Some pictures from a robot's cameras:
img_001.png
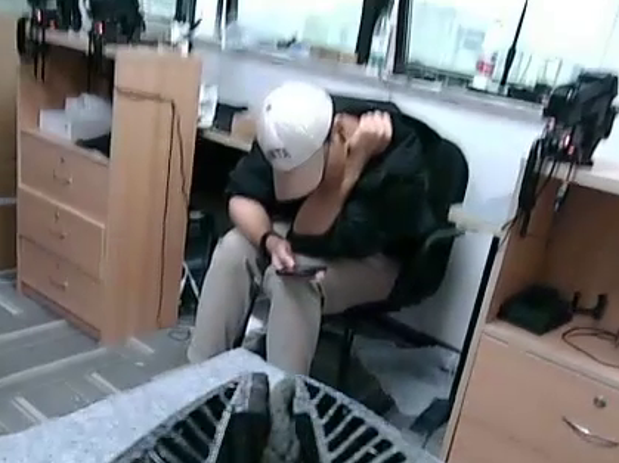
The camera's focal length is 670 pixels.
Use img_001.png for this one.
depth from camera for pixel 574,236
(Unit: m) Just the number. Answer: 1.35
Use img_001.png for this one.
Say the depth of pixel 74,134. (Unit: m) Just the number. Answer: 2.08
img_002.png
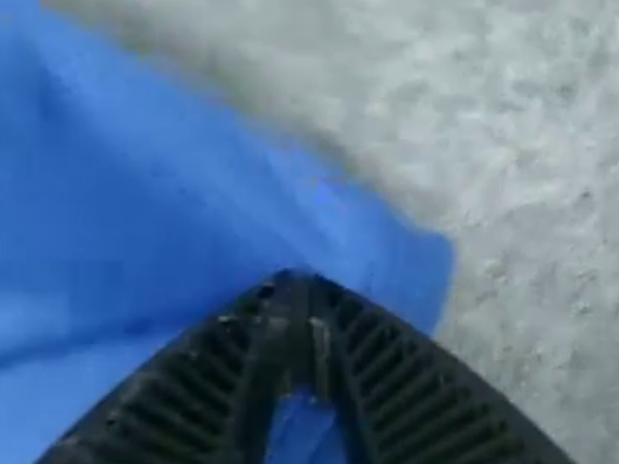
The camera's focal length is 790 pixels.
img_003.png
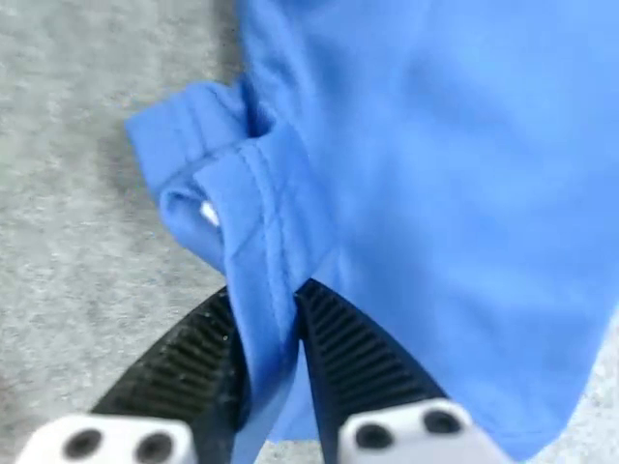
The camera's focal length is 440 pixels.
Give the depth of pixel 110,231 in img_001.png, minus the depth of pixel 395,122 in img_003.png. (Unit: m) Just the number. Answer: 1.80
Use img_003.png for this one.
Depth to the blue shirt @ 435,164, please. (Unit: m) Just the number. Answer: 0.15
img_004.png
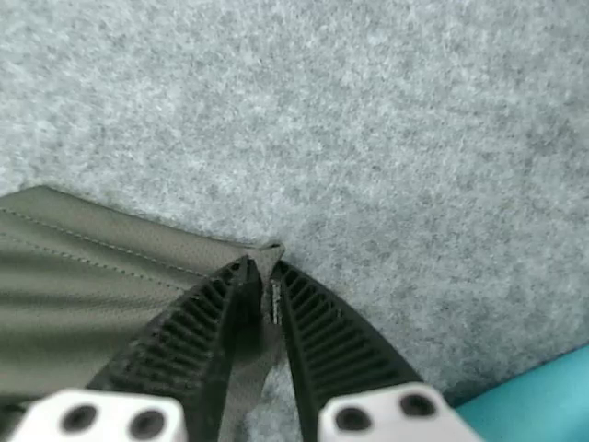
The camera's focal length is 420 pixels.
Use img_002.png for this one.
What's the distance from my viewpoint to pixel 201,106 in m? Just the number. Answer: 0.12
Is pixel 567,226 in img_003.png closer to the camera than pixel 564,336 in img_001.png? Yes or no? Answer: Yes.
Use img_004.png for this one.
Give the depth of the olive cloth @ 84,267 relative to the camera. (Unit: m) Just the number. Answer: 0.13
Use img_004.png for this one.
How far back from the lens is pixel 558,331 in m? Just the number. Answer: 0.14
